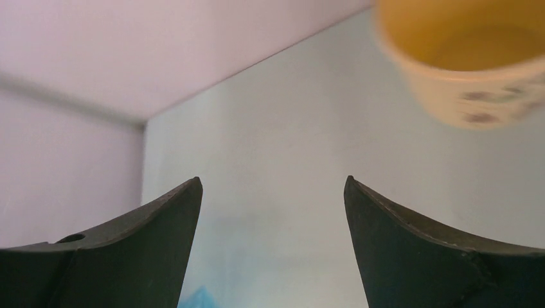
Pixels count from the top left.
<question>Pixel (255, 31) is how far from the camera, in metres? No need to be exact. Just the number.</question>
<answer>0.66</answer>
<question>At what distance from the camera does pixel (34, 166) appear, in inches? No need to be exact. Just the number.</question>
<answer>30</answer>
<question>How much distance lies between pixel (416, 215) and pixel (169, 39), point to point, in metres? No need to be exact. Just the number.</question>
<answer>0.72</answer>
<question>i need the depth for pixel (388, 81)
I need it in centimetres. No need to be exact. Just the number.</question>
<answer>55</answer>
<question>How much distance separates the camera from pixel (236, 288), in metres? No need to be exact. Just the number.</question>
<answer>0.65</answer>
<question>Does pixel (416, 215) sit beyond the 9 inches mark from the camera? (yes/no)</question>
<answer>no</answer>
